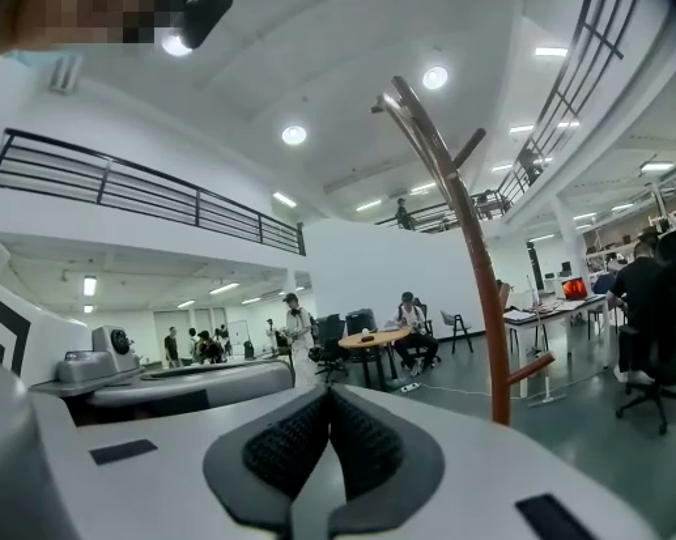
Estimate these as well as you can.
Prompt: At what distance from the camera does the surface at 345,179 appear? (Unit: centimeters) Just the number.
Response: 731.3

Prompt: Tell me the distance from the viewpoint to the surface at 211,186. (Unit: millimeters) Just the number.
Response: 3669

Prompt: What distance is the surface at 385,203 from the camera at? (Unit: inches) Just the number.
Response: 368.2

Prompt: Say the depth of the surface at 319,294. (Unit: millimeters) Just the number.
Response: 5343

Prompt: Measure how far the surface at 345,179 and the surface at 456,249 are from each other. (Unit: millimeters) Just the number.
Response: 4841

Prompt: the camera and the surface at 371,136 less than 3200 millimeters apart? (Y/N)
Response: N.

